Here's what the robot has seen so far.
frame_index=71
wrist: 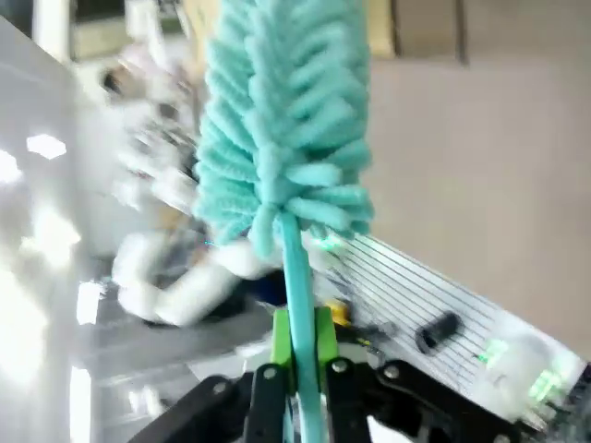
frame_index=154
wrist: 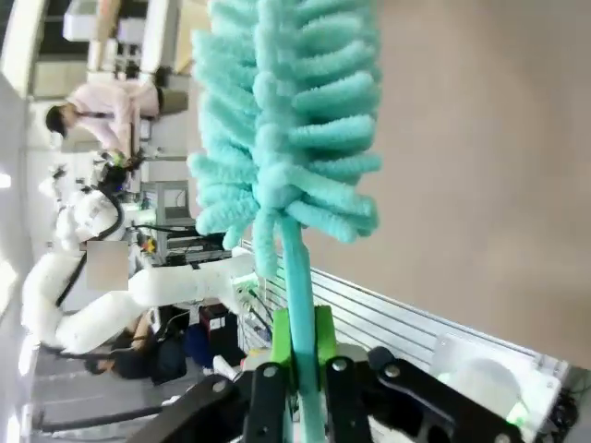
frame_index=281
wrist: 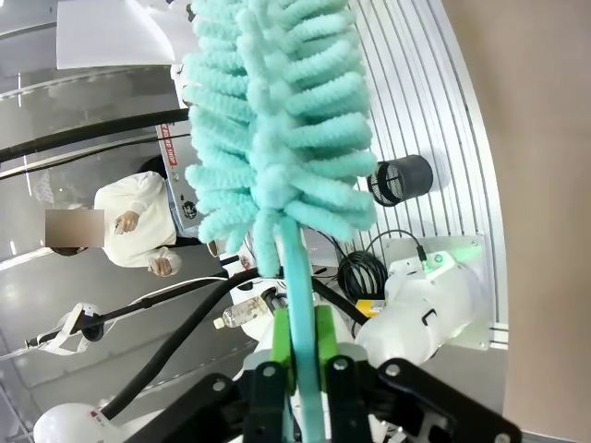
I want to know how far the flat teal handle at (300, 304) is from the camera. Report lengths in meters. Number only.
0.11
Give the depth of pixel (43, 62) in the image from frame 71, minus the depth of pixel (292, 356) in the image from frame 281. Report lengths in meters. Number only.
3.08
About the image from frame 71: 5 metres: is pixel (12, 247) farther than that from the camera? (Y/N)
N
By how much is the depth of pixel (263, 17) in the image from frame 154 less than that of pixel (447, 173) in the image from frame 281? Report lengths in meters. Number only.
0.46
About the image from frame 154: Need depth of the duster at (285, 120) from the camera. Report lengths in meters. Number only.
0.11
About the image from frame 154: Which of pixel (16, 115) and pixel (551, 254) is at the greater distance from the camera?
pixel (16, 115)
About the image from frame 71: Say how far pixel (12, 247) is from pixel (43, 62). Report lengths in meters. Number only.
2.83
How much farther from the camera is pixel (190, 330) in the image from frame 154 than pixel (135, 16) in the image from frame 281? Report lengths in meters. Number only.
1.68
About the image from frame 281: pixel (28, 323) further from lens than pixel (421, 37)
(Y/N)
Y
